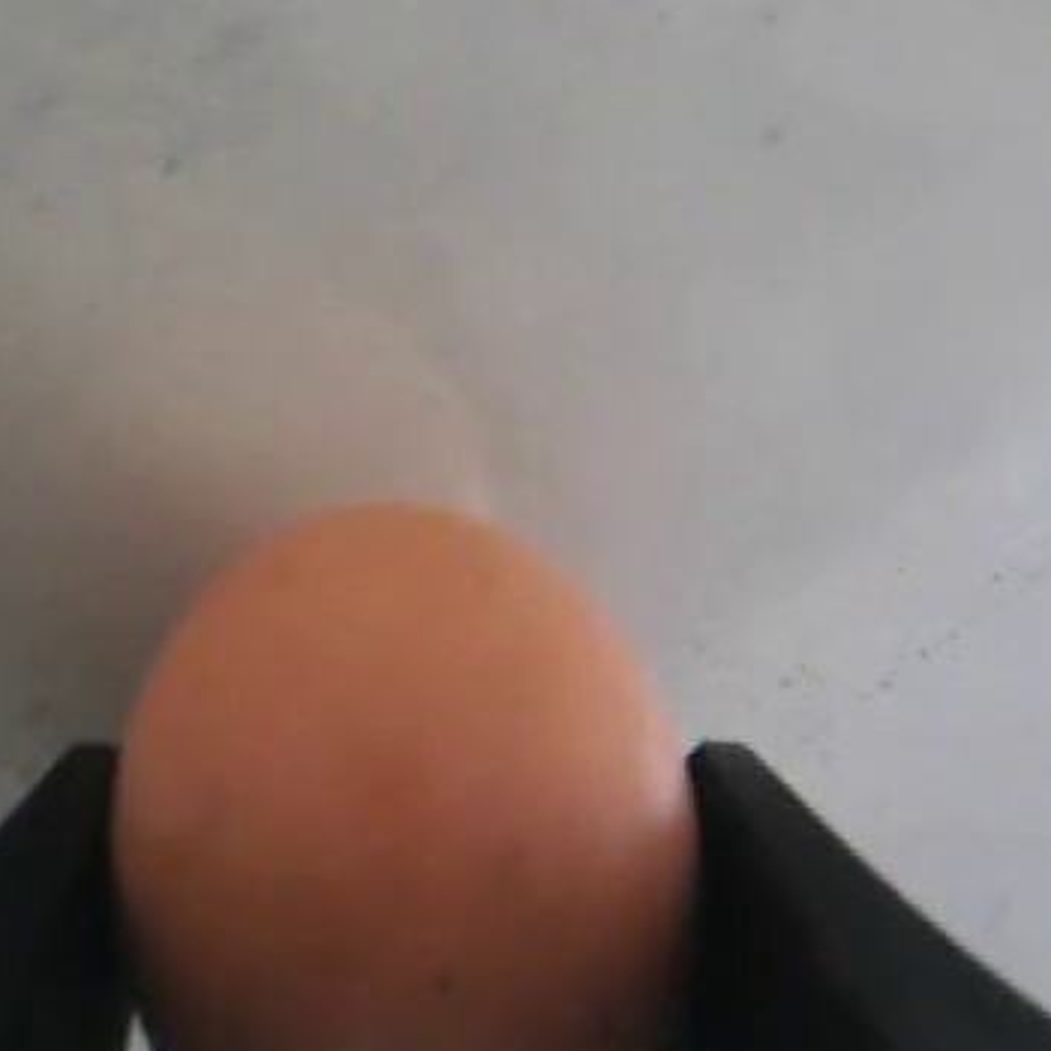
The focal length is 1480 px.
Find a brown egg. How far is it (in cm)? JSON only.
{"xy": [406, 836], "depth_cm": 9.0}
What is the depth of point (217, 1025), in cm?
9.3
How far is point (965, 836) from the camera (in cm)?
16.0
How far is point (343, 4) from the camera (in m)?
0.10
